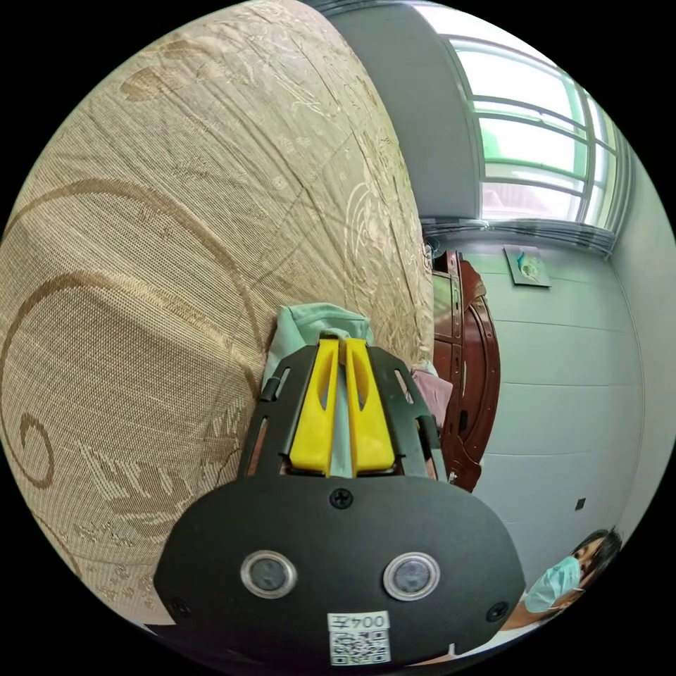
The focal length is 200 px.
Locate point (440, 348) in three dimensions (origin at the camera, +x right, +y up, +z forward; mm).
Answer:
(822, -32, 1503)

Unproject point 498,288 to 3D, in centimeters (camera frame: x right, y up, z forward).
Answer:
(168.4, 59.2, 166.7)

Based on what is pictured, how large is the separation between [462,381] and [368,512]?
5.539 ft

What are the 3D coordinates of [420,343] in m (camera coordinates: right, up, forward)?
(0.577, 0.007, 1.349)

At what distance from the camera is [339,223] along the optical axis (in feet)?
0.996

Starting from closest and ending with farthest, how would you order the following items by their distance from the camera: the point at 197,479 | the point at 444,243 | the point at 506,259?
1. the point at 197,479
2. the point at 506,259
3. the point at 444,243

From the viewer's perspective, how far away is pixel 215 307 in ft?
0.454

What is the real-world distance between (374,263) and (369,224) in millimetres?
98

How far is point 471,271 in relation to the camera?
1.790 m

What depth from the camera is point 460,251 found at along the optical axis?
2018 millimetres

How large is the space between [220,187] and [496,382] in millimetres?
1965

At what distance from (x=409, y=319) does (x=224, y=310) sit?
0.880 metres

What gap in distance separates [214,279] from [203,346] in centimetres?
5.3

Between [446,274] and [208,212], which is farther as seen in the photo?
[446,274]

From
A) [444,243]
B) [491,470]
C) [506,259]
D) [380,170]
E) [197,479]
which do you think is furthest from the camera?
[444,243]

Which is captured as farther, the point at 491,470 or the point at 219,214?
the point at 491,470

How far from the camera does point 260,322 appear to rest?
182 millimetres

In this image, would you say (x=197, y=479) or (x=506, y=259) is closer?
(x=197, y=479)

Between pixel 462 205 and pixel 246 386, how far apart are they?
256.1cm

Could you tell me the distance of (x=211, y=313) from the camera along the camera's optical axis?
0.136 m

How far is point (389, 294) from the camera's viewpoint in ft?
1.985

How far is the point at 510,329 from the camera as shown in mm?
1483

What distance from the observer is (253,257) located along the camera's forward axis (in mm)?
167
